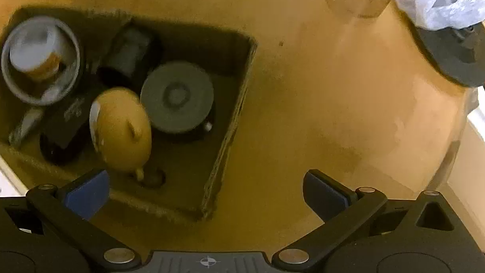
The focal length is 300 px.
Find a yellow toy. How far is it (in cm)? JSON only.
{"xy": [122, 129], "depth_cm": 19.6}
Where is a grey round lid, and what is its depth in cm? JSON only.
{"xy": [178, 96], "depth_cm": 22.8}
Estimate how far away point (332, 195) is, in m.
0.100
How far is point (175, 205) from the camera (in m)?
0.236
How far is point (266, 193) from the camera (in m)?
0.240
